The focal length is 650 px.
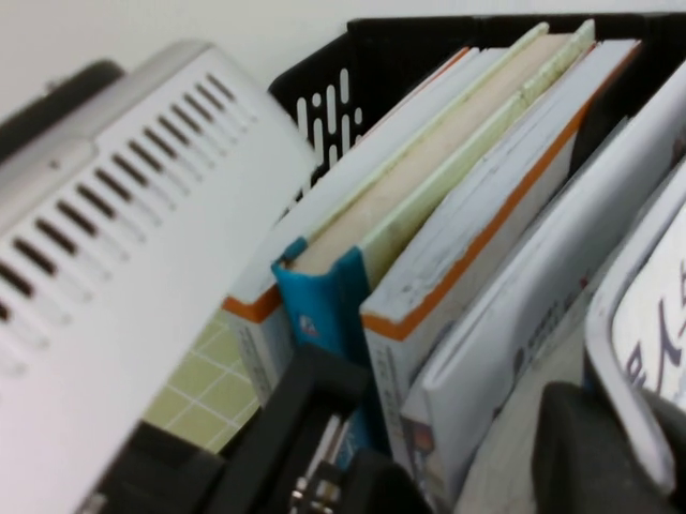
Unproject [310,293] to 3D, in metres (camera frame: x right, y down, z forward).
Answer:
(-0.006, 0.007, 0.148)

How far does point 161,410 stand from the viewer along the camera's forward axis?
476 millimetres

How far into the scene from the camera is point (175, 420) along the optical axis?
47.1 centimetres

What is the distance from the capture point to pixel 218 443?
43.9 centimetres

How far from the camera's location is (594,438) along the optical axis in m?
0.10

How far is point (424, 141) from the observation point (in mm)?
189

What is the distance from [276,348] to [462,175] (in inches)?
2.77

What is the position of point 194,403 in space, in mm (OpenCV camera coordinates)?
(-103, 102, 477)

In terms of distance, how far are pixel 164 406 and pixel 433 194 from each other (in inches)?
14.37

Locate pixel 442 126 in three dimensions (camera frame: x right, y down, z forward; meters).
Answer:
(0.032, -0.041, 0.194)

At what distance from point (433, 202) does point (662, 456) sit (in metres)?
0.09

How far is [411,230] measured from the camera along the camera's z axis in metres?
0.17

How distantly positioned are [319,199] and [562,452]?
0.328 feet

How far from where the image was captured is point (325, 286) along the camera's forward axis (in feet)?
0.48

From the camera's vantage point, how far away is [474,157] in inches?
7.21

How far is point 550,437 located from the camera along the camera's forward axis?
0.10 meters
